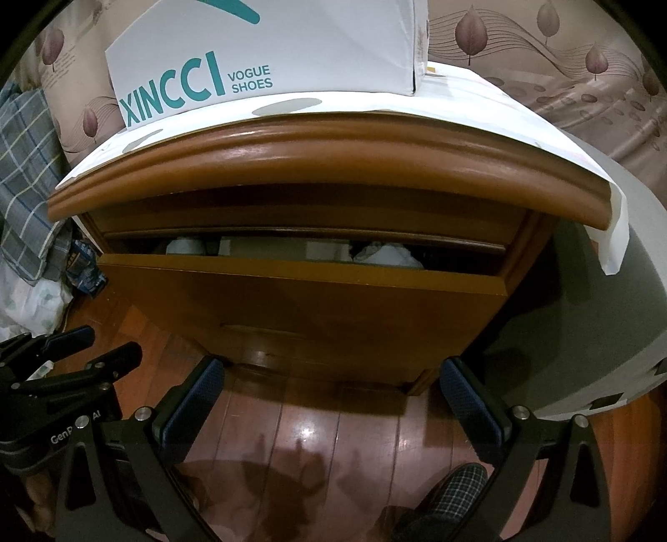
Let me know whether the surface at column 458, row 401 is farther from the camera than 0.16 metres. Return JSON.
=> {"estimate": false}
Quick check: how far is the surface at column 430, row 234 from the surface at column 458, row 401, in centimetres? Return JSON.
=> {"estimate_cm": 10.6}
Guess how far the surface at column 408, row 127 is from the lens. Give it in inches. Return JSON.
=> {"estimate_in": 3.2}
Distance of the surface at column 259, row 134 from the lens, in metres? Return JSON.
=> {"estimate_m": 0.090}
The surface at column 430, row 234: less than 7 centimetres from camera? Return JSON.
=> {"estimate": false}
